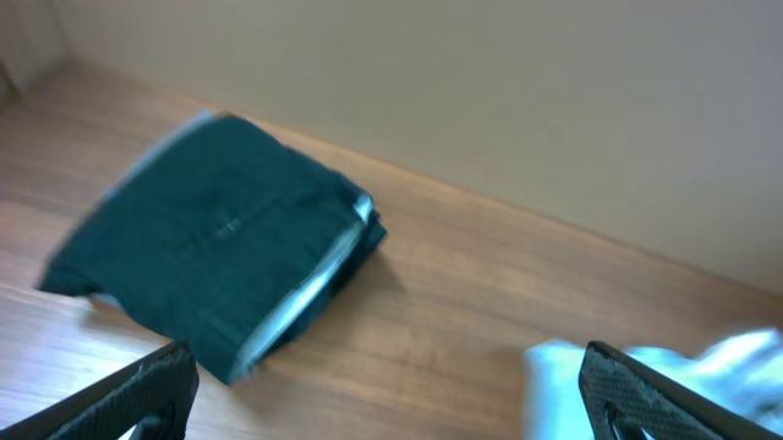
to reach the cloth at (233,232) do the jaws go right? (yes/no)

no

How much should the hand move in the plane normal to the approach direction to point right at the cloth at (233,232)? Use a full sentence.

To line the gripper up with the cloth at (233,232) in its own frame, it should move 15.9 cm to the left and 11.3 cm down.

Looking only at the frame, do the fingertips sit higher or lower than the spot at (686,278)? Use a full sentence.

The fingertips are lower in the frame.

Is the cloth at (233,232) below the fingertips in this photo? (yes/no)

No.

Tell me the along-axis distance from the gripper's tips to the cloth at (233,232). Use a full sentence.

The approach depth from the fingertips to the cloth at (233,232) is about 28.0 cm.

